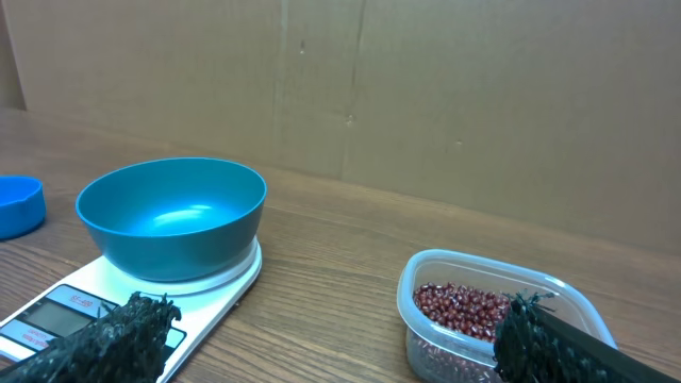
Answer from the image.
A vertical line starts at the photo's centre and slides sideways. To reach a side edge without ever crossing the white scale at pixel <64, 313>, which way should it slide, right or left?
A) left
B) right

B) right

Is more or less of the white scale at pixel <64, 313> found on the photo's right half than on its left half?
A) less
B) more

A) less

